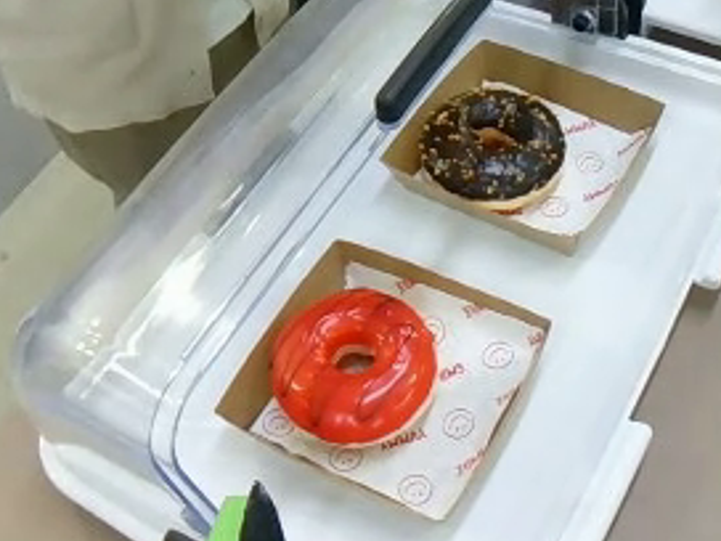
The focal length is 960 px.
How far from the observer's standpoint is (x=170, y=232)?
1.398 ft

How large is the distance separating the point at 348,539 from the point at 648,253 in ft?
0.797

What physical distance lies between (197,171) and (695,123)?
1.132 feet

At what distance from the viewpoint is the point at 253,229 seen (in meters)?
0.423

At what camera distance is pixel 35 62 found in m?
0.774

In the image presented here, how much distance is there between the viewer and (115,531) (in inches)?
19.98

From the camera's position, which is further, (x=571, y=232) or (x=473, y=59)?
(x=473, y=59)

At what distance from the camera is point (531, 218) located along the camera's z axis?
577 millimetres

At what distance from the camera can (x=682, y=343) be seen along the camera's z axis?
52.5 centimetres

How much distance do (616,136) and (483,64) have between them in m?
0.105

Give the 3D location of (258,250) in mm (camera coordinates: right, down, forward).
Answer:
(-45, -8, 418)

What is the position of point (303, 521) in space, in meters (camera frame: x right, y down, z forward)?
(-0.031, 0.129, 0.483)

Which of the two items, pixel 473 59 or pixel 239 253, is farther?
pixel 473 59

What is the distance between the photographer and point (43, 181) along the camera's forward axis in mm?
1798

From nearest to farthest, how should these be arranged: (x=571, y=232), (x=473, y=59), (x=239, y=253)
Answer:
1. (x=239, y=253)
2. (x=571, y=232)
3. (x=473, y=59)

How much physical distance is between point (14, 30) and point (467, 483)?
526mm

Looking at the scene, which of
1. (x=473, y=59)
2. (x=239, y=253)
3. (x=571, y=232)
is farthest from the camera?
(x=473, y=59)

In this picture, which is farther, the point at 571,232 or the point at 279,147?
the point at 571,232

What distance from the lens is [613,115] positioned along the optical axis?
2.016 ft

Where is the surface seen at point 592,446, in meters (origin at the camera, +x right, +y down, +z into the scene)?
(0.120, 0.094, 0.490)

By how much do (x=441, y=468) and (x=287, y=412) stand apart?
0.279ft

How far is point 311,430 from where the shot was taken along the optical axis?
0.490m
